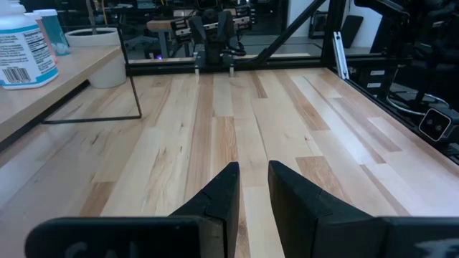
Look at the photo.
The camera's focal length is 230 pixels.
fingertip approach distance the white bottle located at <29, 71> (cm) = 14.1
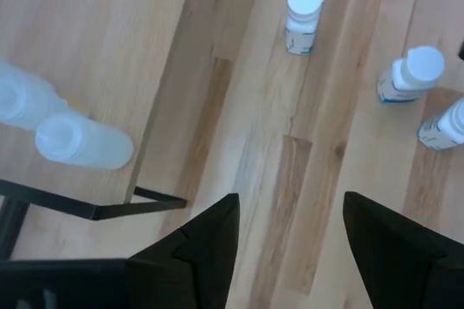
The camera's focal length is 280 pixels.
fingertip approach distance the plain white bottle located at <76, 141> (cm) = 7.3
